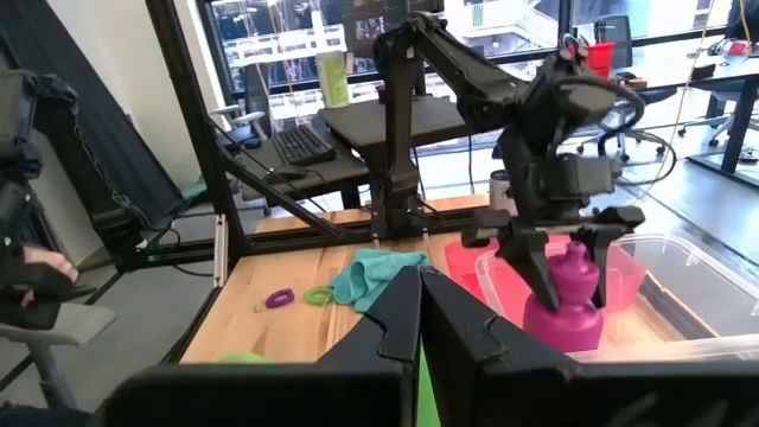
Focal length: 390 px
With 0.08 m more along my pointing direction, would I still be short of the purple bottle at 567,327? Yes.
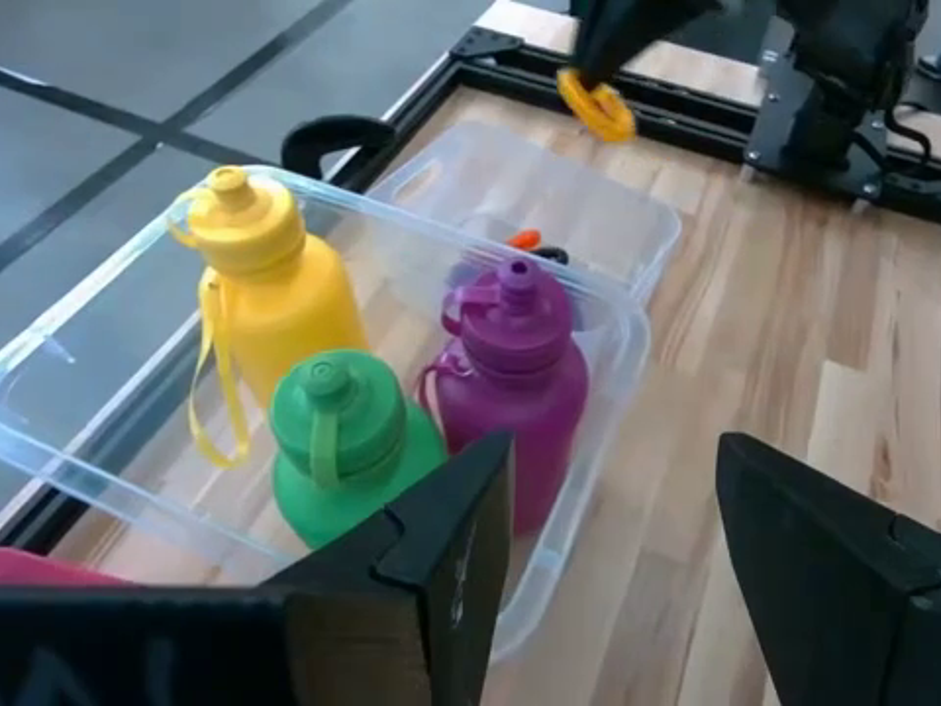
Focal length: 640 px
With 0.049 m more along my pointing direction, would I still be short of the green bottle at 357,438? Yes.
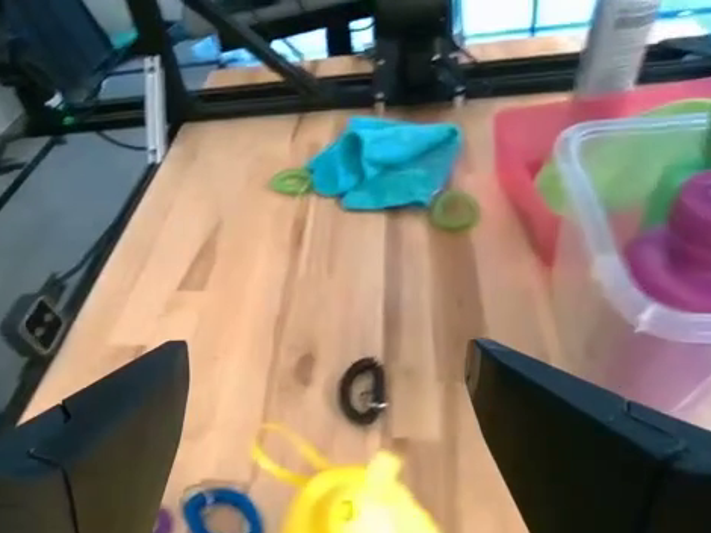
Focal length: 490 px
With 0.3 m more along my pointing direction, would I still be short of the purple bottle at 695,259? No.
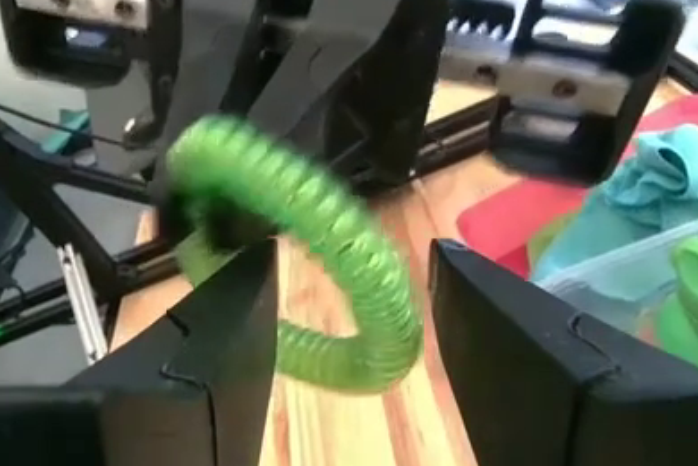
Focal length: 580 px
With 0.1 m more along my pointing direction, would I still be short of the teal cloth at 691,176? Yes.
